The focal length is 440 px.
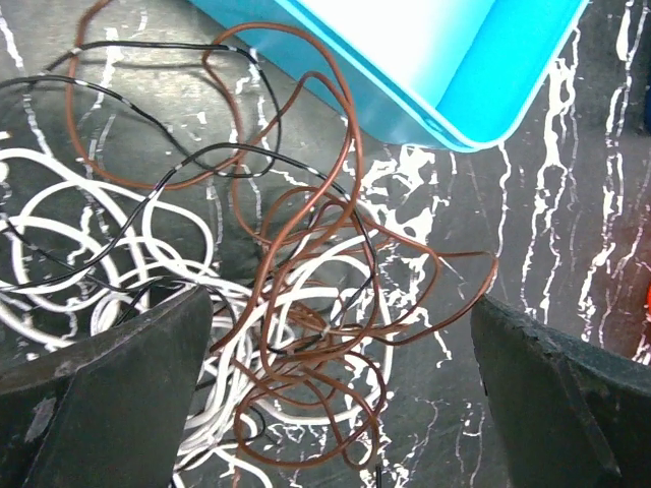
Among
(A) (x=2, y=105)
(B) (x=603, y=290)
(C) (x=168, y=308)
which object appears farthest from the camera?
(B) (x=603, y=290)

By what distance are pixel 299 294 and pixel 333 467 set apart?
0.356 ft

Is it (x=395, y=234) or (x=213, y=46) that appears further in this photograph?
(x=395, y=234)

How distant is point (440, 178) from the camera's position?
0.728 feet

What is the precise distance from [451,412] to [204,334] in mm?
187

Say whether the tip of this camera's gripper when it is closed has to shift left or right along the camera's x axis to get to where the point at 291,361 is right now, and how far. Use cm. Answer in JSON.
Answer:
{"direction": "left", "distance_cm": 1.9}

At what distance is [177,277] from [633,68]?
28.8cm

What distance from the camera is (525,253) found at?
0.262 metres

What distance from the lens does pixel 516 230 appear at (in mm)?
254

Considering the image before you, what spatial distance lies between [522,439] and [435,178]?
14.2 centimetres

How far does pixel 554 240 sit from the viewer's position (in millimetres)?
271

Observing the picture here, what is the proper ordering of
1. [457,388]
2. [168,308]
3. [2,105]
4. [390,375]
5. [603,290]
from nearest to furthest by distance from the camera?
[168,308], [2,105], [390,375], [457,388], [603,290]

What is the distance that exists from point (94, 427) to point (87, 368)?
11 millimetres

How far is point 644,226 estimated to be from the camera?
0.308 meters

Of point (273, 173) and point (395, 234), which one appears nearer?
point (273, 173)

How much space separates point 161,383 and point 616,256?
315 mm

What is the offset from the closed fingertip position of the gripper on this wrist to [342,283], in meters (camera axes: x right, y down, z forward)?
(0.004, 0.000, 0.064)

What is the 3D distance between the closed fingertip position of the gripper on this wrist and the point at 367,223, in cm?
6.7

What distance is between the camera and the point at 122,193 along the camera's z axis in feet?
0.539

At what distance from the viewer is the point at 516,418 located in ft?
0.351

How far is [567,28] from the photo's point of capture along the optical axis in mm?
155

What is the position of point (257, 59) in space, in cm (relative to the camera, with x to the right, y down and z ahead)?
(-2.6, -7.1, 17.2)

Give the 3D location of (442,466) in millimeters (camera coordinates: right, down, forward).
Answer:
(77, 146, 282)

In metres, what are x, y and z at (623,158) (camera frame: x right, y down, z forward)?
(0.195, -0.056, 0.278)

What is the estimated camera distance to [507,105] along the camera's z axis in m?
0.163

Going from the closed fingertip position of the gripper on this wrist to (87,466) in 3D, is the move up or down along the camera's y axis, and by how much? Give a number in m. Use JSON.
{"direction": "down", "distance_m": 0.021}

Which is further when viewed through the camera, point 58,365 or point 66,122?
point 66,122
